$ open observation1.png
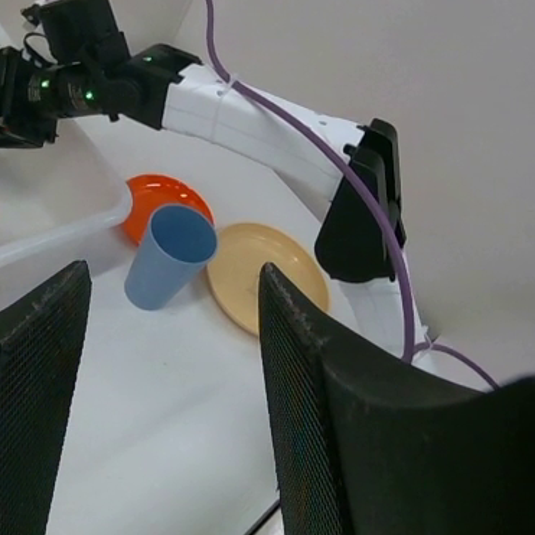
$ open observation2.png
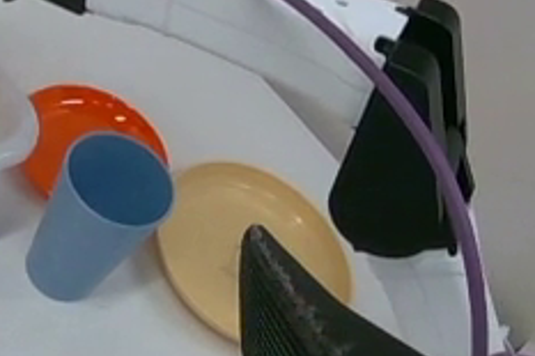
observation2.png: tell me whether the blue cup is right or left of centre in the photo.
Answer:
left
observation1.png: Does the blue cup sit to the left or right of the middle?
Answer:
left
